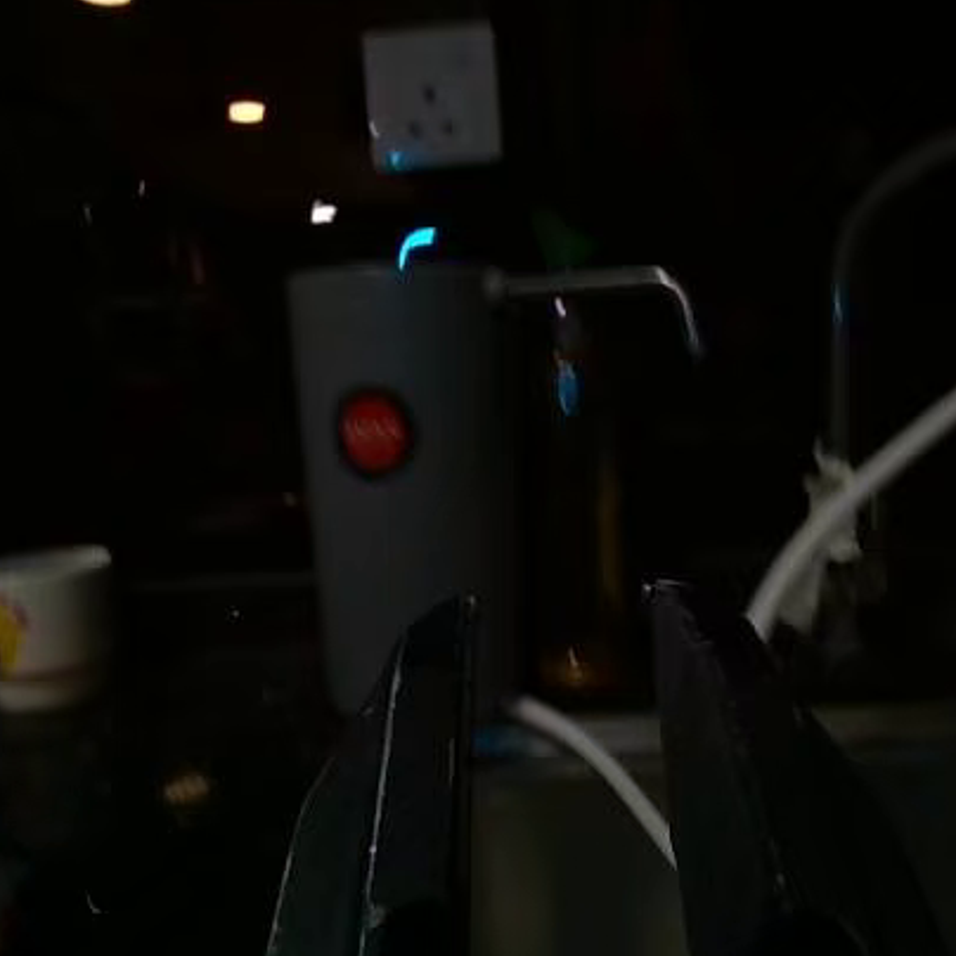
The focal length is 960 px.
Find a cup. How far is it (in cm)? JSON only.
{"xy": [41, 604], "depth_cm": 55.2}
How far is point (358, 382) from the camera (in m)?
0.489
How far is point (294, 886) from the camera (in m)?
0.068
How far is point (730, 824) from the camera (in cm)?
7.5
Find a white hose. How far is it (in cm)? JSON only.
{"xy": [528, 711], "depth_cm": 55.0}
